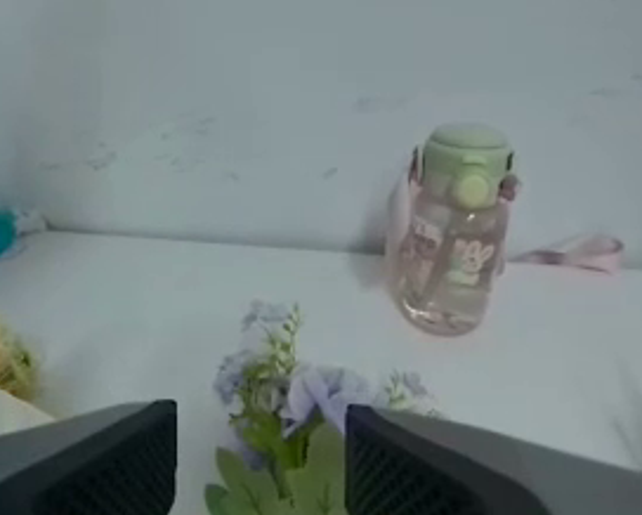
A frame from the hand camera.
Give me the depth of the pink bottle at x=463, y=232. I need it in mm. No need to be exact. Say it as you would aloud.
two hundred seventy-one millimetres
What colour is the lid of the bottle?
The lid is light green.
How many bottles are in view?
One bottle
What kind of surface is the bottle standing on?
A flat white surface
